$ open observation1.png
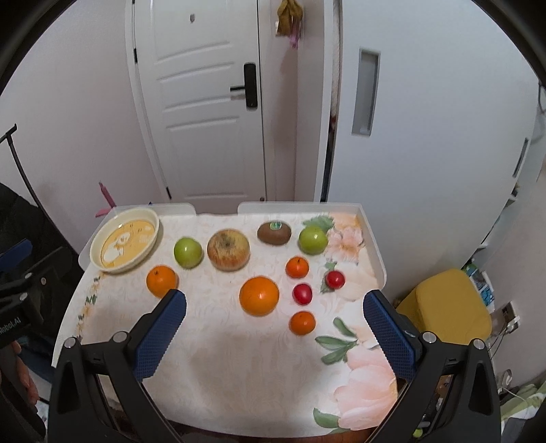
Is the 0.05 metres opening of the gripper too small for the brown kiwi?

Yep

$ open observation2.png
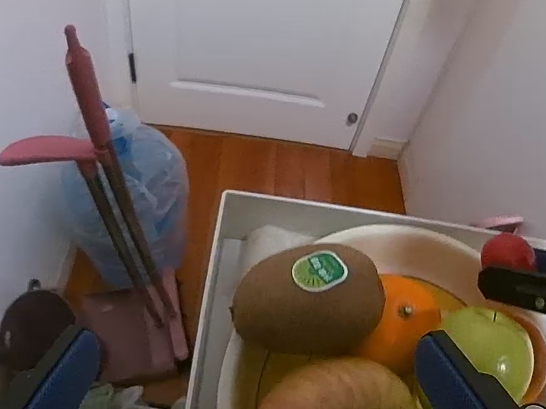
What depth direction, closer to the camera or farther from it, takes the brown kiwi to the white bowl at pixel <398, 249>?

Farther

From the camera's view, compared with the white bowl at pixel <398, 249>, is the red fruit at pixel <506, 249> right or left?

Right

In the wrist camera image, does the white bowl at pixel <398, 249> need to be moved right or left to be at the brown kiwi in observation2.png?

Left

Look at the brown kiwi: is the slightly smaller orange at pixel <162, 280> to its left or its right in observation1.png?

Left

